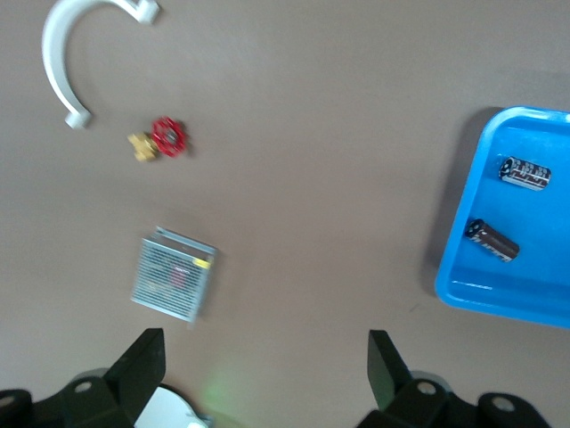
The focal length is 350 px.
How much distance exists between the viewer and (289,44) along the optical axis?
42.5 centimetres

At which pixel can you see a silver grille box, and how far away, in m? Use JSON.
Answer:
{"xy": [174, 276], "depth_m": 0.503}

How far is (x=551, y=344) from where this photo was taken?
0.50 m

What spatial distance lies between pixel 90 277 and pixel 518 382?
27.62 inches

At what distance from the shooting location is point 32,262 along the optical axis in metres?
0.58

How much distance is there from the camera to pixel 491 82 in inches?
16.10

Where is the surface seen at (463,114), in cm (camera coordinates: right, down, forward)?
(21.7, -12.7, 42.3)

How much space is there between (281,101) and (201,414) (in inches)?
22.18

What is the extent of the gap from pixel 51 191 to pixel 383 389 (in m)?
0.58

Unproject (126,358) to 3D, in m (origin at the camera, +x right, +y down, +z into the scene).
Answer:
(-0.057, 0.050, 0.121)

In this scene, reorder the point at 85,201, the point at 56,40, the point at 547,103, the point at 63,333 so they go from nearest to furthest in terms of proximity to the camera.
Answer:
the point at 547,103, the point at 56,40, the point at 85,201, the point at 63,333

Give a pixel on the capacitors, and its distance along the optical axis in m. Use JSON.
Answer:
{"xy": [492, 240], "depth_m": 0.433}

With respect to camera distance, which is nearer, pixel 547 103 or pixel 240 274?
pixel 547 103

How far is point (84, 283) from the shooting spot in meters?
0.58

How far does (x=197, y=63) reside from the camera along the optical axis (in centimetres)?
44.5

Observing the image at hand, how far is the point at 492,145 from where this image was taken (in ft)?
1.40

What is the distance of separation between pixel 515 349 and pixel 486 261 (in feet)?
0.50

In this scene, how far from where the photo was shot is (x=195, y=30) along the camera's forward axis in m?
0.43

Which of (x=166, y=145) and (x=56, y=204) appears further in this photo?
(x=56, y=204)
